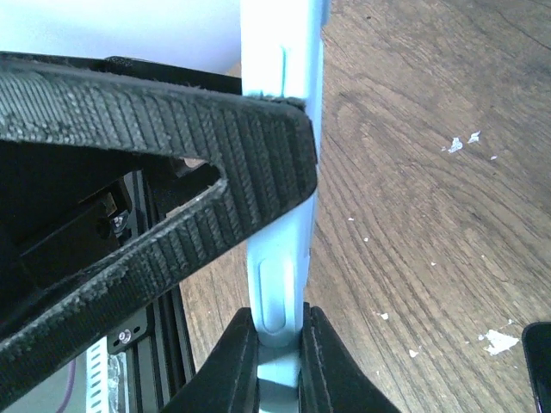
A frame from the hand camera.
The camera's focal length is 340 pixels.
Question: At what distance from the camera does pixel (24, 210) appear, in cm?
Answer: about 9.5 cm

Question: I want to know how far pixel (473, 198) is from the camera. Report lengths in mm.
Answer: about 274 mm

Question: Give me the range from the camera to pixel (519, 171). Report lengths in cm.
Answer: about 26.4 cm

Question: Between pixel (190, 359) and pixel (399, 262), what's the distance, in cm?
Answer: about 23.5 cm

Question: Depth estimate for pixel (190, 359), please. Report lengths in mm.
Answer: about 352 mm

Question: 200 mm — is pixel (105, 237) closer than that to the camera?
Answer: yes

